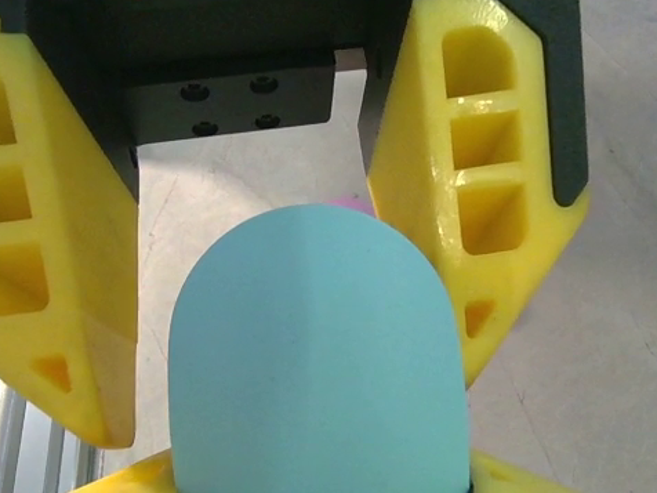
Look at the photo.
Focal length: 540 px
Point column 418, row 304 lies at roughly 72 millimeters from the camera.
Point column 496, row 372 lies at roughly 317 millimeters from the camera.
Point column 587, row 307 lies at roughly 329 millimeters from the camera.
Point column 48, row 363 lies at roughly 78 millimeters from the camera.
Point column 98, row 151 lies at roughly 100 millimeters from the camera.
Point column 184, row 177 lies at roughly 415 millimeters from the camera.
